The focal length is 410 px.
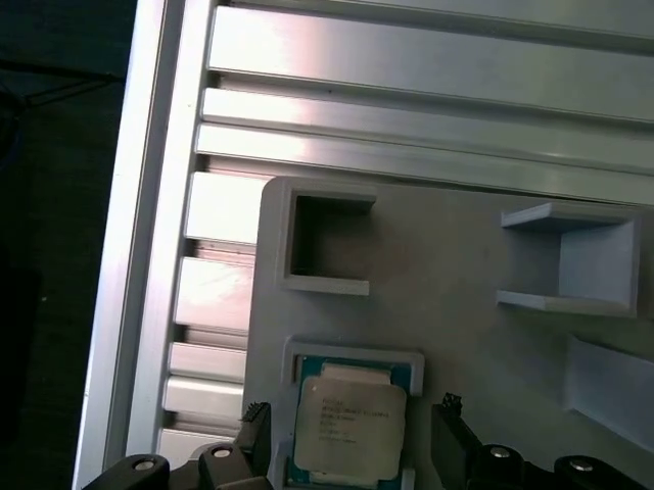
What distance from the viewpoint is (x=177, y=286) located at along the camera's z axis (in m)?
0.187

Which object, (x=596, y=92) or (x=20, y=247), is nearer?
(x=596, y=92)

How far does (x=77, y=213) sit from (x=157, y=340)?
101.6 cm

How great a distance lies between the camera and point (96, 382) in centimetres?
18.6

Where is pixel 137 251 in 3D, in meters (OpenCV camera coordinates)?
(-0.088, 0.001, 0.188)

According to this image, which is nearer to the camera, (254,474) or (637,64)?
(254,474)

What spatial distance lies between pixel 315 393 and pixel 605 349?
0.117 metres

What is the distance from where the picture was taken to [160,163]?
0.190 meters

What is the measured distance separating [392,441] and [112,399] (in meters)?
0.128

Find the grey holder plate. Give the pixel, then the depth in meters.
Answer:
(460, 307), 0.179 meters

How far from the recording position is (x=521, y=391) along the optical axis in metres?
0.178

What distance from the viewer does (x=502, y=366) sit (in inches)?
7.02

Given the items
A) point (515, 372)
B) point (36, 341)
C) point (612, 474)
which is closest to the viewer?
point (612, 474)

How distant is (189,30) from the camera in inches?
7.44

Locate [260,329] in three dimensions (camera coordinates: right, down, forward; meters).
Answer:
(-0.029, 0.035, 0.179)

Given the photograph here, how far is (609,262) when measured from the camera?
14.8 centimetres

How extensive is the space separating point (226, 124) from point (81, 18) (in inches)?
46.88

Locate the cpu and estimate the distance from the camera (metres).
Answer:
(347, 427), 0.162 metres

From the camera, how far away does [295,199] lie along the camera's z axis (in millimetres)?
142
